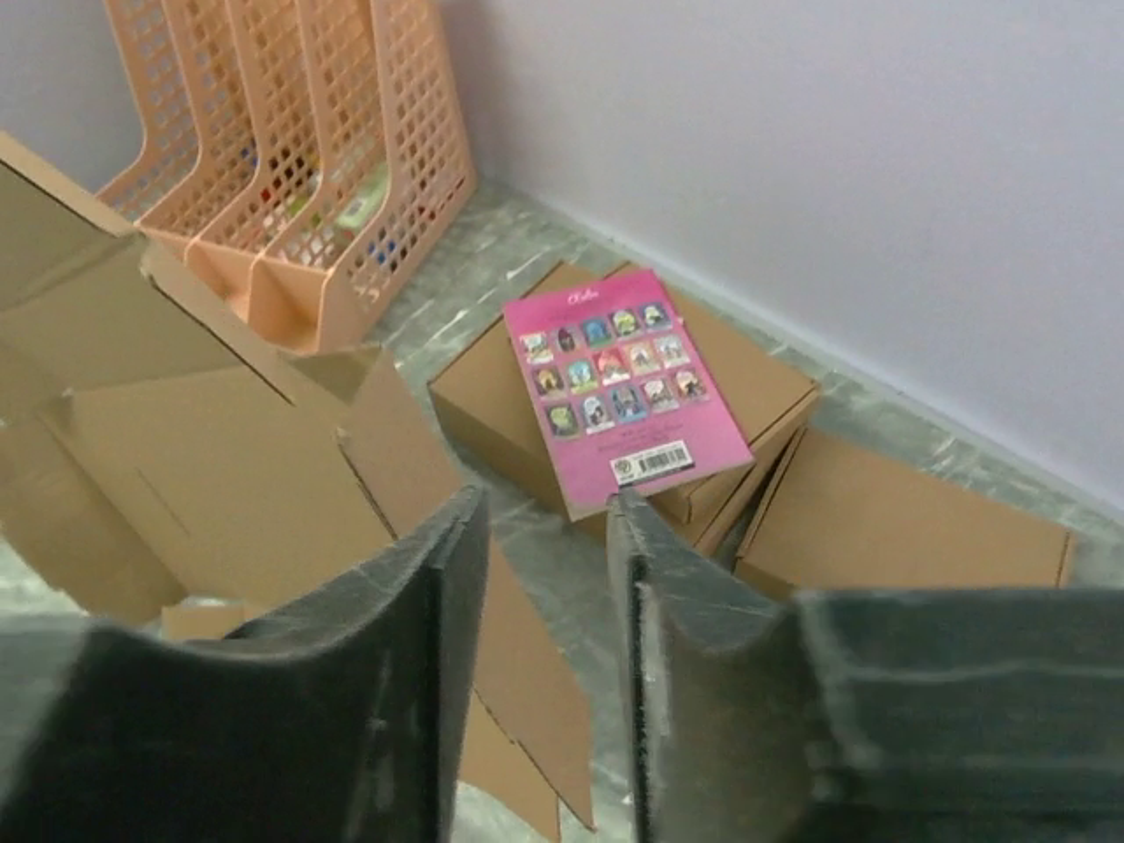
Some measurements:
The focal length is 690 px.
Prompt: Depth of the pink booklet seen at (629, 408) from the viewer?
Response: 49.0 cm.

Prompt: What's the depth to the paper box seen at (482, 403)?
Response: 55.4 cm.

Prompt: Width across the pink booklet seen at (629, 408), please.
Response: 12.7 cm.

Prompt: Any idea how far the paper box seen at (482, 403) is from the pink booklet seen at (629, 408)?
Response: 13.0 cm.

